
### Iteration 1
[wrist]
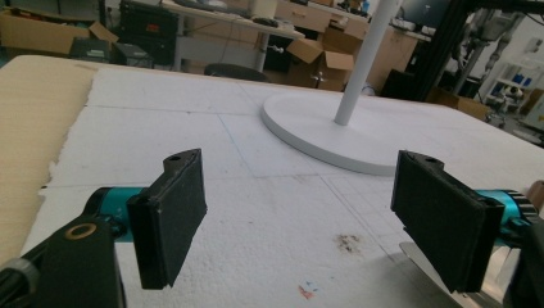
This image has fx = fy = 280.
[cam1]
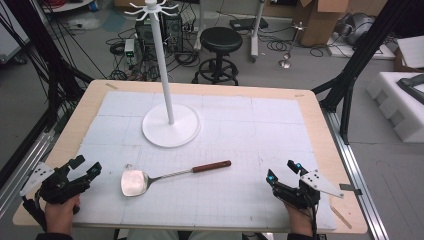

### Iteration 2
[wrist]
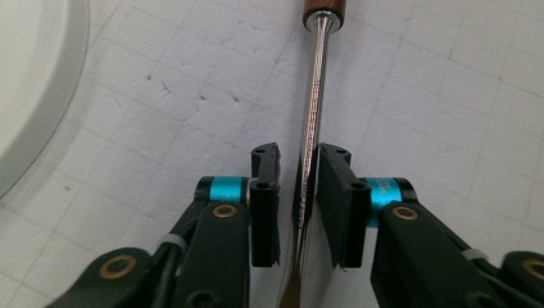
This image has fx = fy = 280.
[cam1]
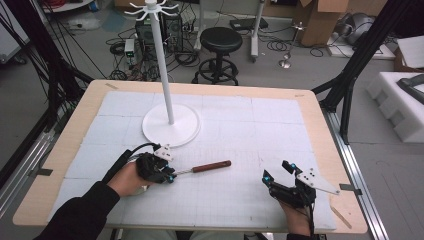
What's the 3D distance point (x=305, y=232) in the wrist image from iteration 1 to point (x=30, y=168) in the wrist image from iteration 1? 19.9 centimeters
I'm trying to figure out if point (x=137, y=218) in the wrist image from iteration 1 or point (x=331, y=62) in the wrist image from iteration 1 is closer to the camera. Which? point (x=137, y=218) in the wrist image from iteration 1

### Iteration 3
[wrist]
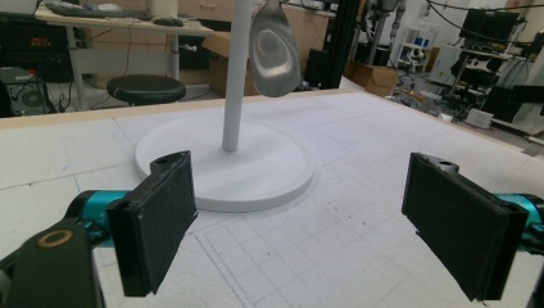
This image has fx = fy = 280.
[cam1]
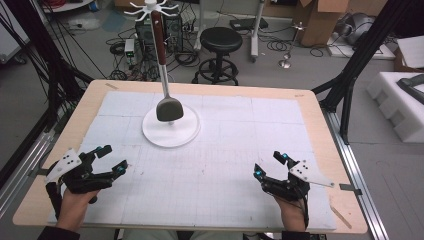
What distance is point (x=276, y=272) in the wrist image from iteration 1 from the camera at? 15.7 centimeters
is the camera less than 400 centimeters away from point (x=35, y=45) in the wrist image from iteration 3 yes
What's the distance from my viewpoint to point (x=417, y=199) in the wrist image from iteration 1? 9.1 centimeters
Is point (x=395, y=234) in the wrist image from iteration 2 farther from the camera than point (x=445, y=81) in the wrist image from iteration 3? no
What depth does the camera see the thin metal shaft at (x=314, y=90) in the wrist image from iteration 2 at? 9.5 centimeters
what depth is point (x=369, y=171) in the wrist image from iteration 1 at 28.3 centimeters
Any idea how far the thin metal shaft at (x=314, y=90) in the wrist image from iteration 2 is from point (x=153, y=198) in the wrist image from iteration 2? 7.5 centimeters
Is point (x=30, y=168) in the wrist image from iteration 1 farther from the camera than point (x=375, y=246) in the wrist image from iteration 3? no
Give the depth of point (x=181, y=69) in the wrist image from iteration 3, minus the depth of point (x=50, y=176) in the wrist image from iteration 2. 248.1 centimeters
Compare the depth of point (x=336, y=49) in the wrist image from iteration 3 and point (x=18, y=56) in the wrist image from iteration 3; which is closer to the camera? point (x=336, y=49) in the wrist image from iteration 3
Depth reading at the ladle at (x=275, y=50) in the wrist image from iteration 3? 26.8 centimeters
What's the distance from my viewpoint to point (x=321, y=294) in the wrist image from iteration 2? 10.4 centimeters
